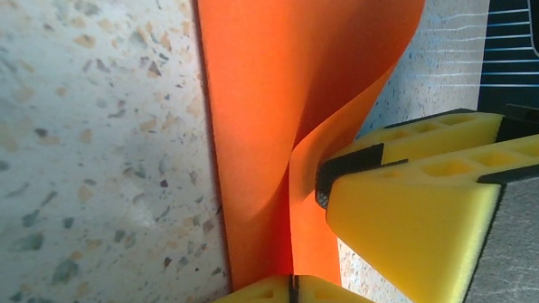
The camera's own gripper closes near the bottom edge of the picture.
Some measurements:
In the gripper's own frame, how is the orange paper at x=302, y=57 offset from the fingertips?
right: 0.2 cm; up: 5.6 cm; forward: 3.1 cm

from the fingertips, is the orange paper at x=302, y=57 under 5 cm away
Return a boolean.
false

